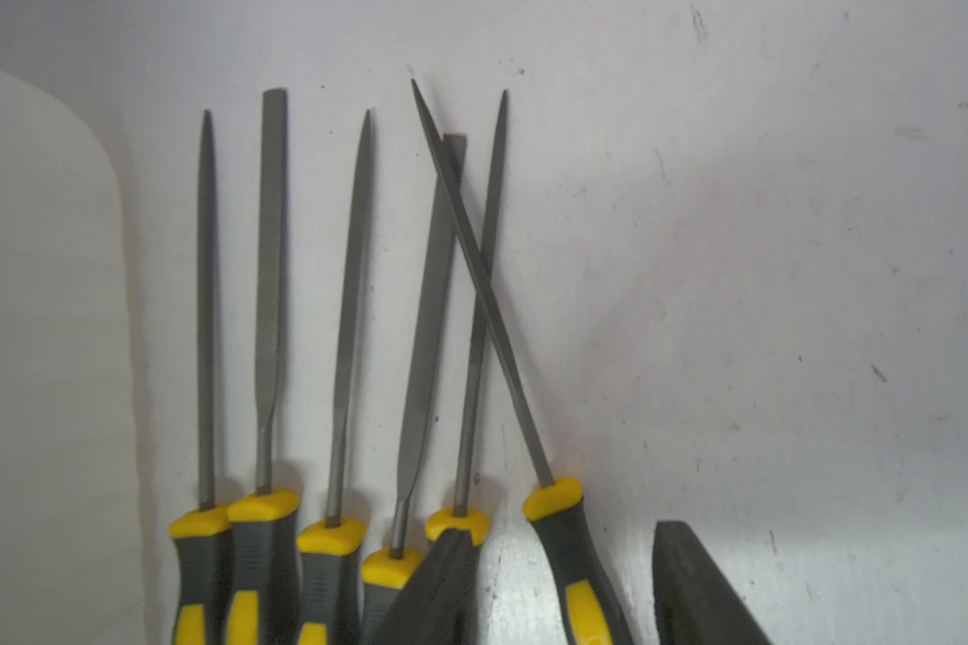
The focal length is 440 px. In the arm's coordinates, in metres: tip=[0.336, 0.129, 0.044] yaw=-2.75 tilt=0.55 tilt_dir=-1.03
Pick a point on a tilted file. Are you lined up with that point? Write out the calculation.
Tilted file: at (582, 559)
Going straight down, the gripper lands at: (556, 490)
Gap right in the picture ≈ 0.007 m
Gap up in the picture ≈ -0.016 m
Picture right, in the arm's axes = (cos(yaw), sin(yaw)) = (cos(-2.75), sin(-2.75)) = (-0.924, -0.382)
Picture up, in the arm's axes = (-sin(yaw), cos(yaw)) = (0.382, -0.924)
Move = gap right · picture right + gap up · picture up = 0.007 · (-0.924, -0.382) + (-0.016) · (0.382, -0.924) = (-0.013, 0.012) m
New position = tip + move = (0.336, 0.129) + (-0.013, 0.012) = (0.323, 0.141) m
Length of the move = √((-0.013)² + 0.012²) = 0.018 m
Lined up (within 0.02 m)? 0.018 < 0.02, so yes
